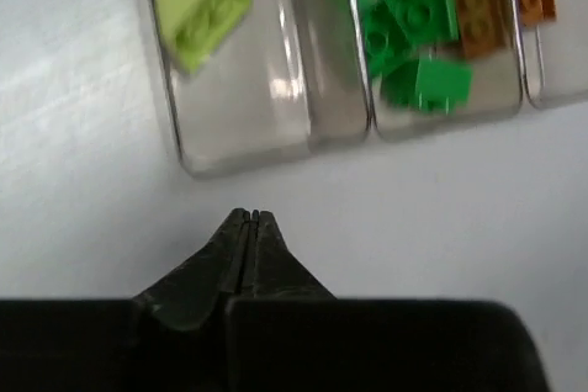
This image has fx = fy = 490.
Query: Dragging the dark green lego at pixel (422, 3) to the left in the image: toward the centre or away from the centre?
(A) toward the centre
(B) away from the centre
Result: (A) toward the centre
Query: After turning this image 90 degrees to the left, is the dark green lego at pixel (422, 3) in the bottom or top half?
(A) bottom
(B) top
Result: (B) top
